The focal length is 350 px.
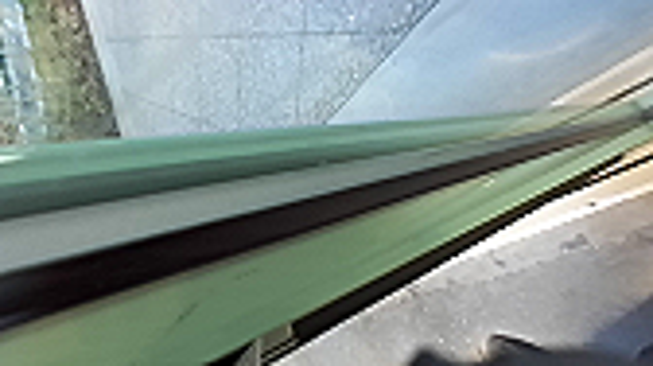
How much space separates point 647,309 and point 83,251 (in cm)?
108.5

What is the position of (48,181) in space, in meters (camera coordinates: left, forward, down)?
(0.113, 0.144, -0.001)

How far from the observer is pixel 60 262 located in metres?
0.116

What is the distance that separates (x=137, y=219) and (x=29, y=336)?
4.8cm

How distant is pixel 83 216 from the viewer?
13.5cm

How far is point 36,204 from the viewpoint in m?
0.132

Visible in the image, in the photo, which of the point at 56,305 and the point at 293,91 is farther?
the point at 293,91

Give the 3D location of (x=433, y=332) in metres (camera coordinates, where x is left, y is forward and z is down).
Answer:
(-0.390, 1.270, 0.540)

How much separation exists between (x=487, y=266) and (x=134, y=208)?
1113 millimetres

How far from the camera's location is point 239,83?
5.047 feet

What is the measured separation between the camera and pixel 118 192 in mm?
151

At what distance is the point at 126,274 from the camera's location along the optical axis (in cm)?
12.2

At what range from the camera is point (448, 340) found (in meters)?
1.222

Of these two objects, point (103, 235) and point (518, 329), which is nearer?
point (103, 235)

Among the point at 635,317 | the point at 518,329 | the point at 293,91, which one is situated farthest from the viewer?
the point at 293,91

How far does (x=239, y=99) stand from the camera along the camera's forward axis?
1562 millimetres

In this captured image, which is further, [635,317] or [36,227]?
[635,317]

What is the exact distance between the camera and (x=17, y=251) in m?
0.113

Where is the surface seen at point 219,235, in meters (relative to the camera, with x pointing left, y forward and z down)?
(0.044, 0.146, 0.022)

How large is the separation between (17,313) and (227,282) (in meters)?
0.069

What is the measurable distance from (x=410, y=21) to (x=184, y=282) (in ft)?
3.623

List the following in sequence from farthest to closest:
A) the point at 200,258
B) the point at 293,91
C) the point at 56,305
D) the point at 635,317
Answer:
the point at 293,91, the point at 635,317, the point at 200,258, the point at 56,305
